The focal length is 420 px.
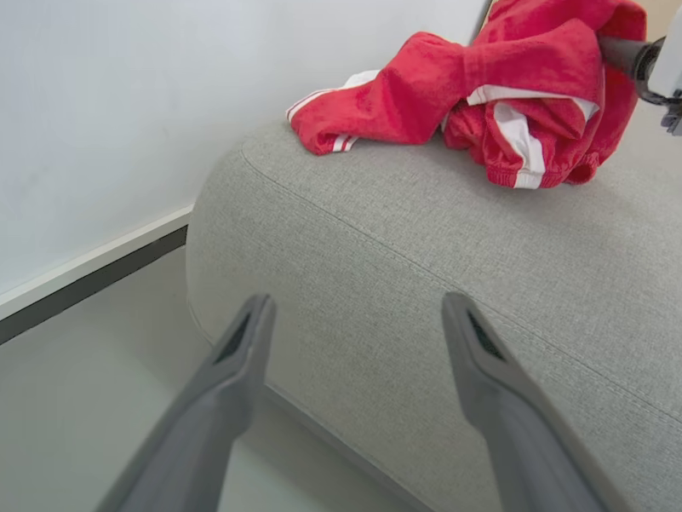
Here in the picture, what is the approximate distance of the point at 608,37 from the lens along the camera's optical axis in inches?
13.28

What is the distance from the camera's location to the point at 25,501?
1.331 feet

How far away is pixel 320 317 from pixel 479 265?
0.456 feet

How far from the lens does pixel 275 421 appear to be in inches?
21.19

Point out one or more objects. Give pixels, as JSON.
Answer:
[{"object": "grey seat", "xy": [484, 306]}]

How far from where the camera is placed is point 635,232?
37.2 centimetres

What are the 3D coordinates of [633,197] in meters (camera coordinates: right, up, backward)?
(0.297, 0.060, -0.414)

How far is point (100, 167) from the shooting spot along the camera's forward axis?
537 mm

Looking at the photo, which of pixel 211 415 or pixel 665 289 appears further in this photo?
pixel 665 289

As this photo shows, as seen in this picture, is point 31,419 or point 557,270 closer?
point 557,270

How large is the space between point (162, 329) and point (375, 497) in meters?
0.374

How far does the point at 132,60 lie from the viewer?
50.2cm

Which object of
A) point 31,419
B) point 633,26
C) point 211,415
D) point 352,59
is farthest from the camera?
point 352,59

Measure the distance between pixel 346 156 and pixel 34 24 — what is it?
1.067ft

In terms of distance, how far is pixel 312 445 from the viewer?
1.716 ft

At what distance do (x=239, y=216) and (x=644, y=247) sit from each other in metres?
0.362

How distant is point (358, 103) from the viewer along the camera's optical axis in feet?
1.301

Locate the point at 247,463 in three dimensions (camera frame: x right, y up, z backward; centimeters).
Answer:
(-11.2, -25.0, -49.0)
